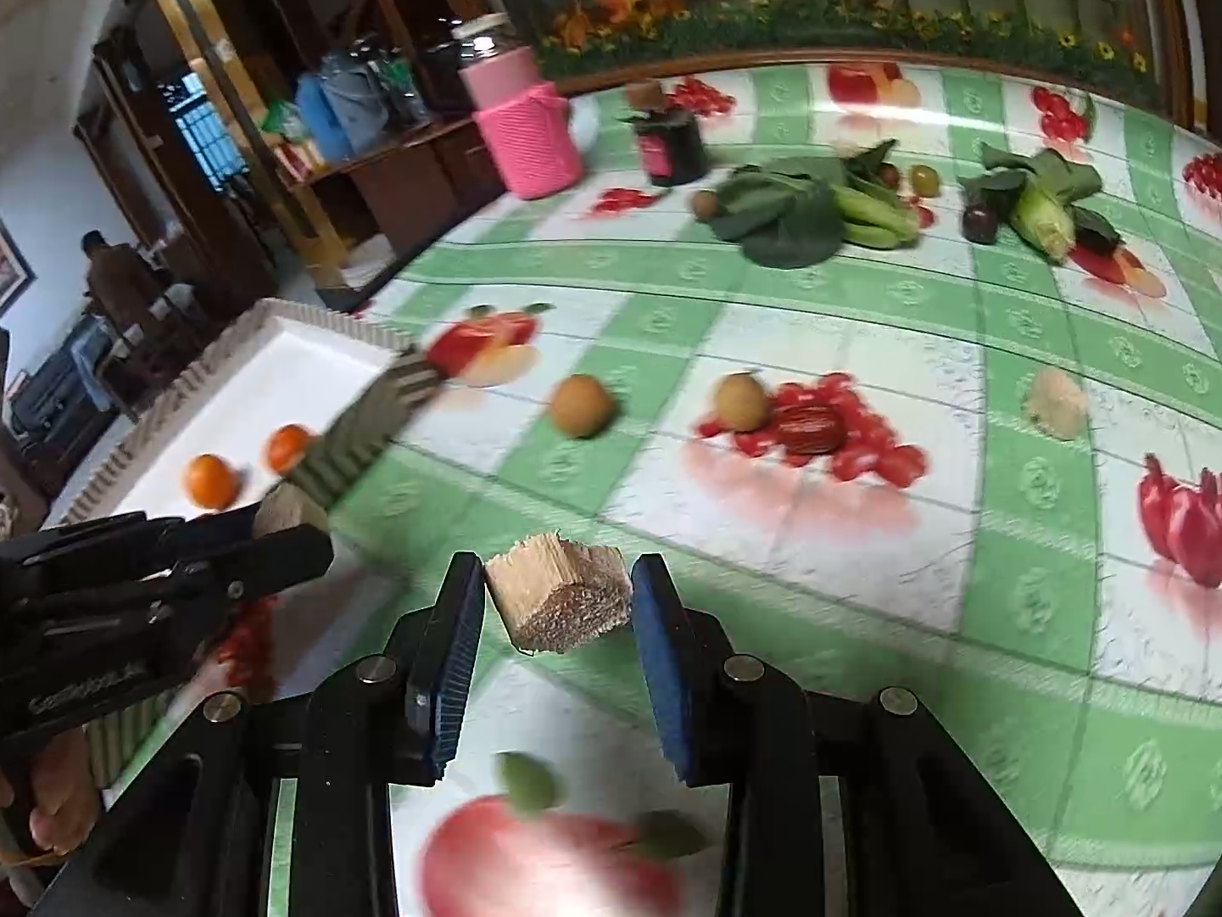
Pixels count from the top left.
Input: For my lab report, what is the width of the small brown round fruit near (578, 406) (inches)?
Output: Around 1.0 inches across.
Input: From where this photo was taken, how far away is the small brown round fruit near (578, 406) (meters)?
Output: Looks like 0.216 meters.
